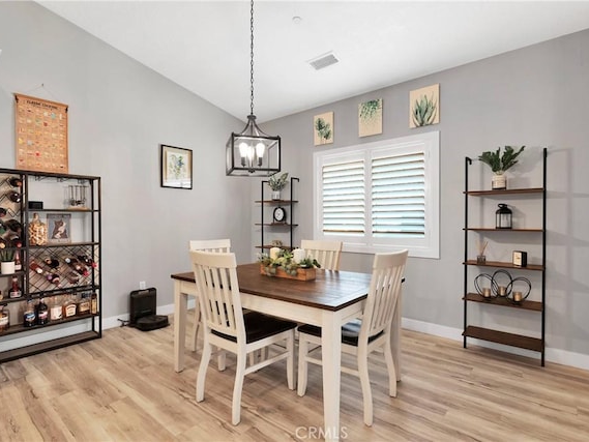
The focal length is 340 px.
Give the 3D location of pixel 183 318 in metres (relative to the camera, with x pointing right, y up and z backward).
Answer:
(-0.94, -0.82, -2.84)

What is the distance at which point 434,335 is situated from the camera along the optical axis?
11.9 ft

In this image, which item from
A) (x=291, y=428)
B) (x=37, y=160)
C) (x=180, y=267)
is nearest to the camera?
(x=291, y=428)

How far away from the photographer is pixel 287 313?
2117 mm

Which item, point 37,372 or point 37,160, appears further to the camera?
point 37,160

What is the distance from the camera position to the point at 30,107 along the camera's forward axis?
327 cm

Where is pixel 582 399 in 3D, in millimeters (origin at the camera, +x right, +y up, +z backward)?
(2028, -1254, -2395)

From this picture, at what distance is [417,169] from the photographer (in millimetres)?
3727

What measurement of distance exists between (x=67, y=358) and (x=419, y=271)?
3.58m

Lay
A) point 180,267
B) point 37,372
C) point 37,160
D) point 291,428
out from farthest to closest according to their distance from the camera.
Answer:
point 180,267
point 37,160
point 37,372
point 291,428

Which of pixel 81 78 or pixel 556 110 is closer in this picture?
pixel 556 110

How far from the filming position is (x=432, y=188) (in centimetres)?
363

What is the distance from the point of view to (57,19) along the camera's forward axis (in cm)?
344

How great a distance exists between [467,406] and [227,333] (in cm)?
170

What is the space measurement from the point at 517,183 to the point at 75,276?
4.48m

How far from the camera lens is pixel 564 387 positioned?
2551 mm

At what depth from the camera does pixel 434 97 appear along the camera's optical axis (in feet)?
11.7

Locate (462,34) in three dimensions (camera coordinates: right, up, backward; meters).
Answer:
(1.47, 1.63, -2.97)

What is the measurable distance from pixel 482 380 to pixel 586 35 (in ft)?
9.64

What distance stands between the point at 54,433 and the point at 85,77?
3385 millimetres

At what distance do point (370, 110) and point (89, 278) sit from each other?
3.71m

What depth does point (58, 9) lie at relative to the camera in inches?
132
